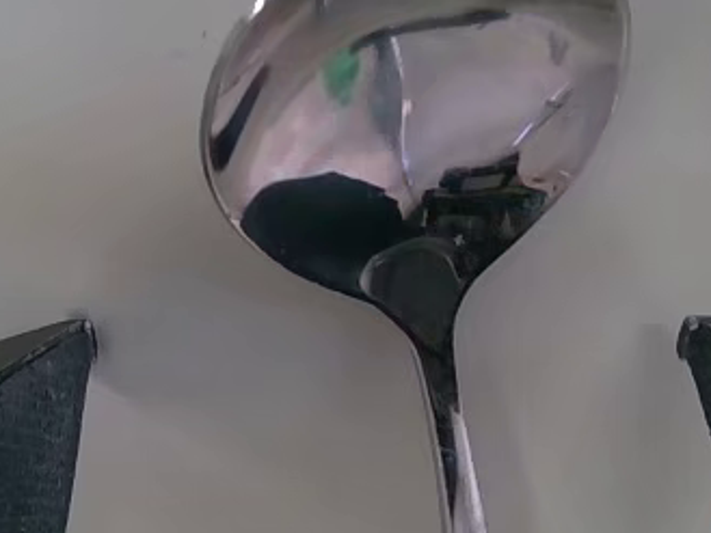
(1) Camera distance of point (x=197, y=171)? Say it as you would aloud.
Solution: Ninety-eight millimetres.
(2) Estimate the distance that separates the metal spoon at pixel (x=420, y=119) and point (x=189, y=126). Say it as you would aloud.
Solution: Twenty-six millimetres.
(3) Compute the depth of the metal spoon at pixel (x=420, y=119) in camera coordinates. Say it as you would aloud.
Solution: Ninety-two millimetres.
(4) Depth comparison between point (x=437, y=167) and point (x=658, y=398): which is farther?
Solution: Point (x=658, y=398).
